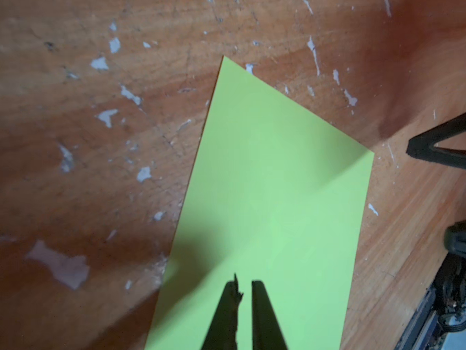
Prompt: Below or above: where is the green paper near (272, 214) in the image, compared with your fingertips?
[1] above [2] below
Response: [1] above

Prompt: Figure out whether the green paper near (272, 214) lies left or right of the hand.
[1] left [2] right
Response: [2] right

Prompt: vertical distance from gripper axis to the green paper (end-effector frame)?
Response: 0.006 m up

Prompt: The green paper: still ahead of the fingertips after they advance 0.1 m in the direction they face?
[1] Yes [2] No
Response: [2] No

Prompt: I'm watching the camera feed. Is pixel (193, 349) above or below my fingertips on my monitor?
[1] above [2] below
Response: [2] below

